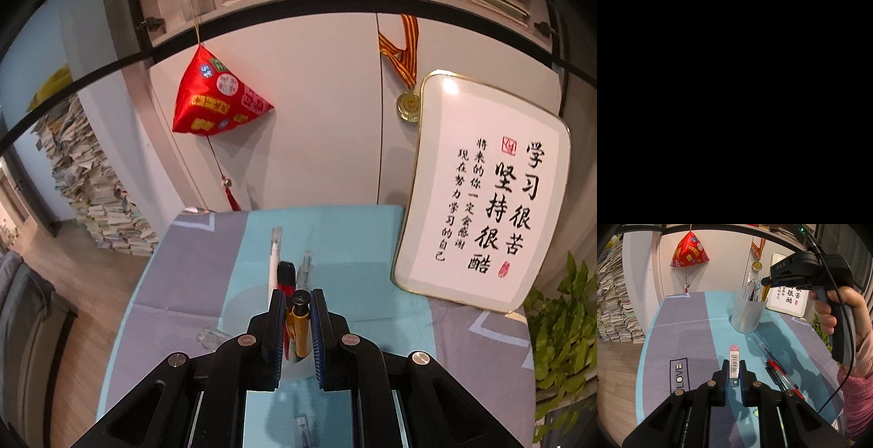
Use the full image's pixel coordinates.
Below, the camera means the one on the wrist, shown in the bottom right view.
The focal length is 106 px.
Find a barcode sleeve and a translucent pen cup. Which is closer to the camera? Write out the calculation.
Barcode sleeve: at (734, 362), depth ≈ 11.9 cm
Translucent pen cup: at (748, 315), depth ≈ 23.0 cm
Compare the depths: 11.9 < 23.0
Closer to the camera: barcode sleeve
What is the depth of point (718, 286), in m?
0.601
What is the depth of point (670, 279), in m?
0.470
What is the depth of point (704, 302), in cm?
34.4
